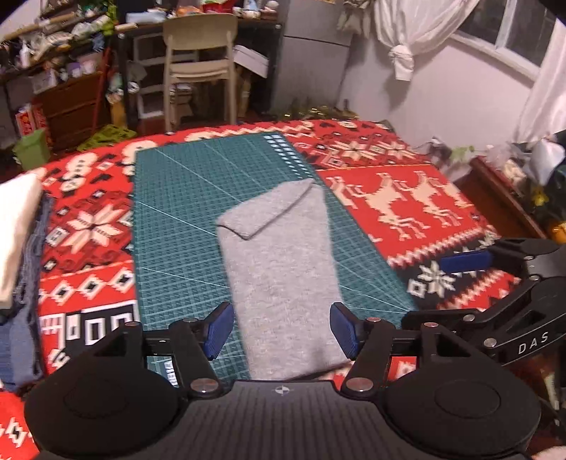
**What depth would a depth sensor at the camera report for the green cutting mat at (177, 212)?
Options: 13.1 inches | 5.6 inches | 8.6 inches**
13.1 inches

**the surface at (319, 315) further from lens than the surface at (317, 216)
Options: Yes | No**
No

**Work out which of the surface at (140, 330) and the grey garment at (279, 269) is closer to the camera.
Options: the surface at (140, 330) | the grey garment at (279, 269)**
the surface at (140, 330)

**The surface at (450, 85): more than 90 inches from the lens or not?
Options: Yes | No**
No

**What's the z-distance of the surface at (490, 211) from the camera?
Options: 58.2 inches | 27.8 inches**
27.8 inches

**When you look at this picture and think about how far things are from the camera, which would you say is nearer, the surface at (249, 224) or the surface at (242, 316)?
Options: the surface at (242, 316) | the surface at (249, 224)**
the surface at (242, 316)

